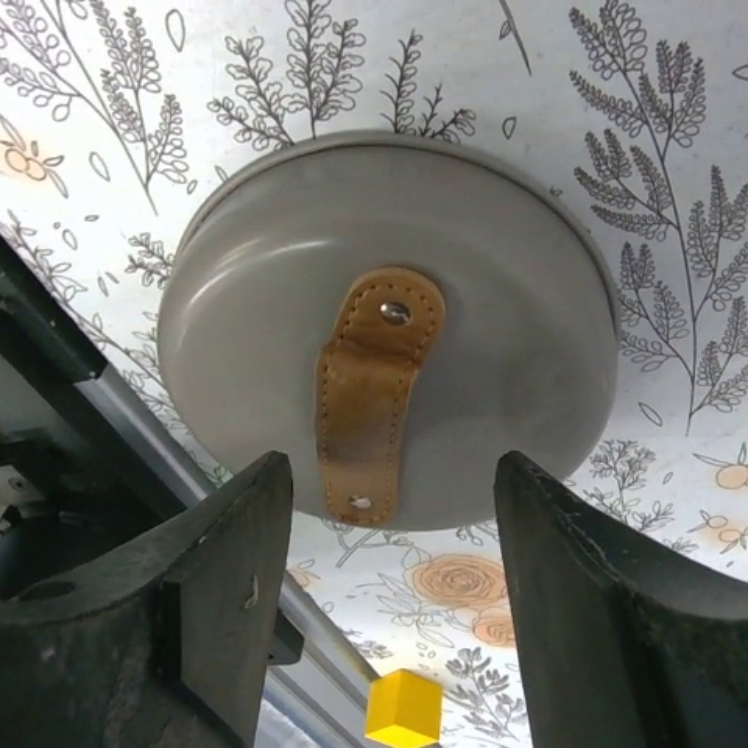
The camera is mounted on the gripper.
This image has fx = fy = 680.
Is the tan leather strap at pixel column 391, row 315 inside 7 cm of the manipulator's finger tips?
Yes.
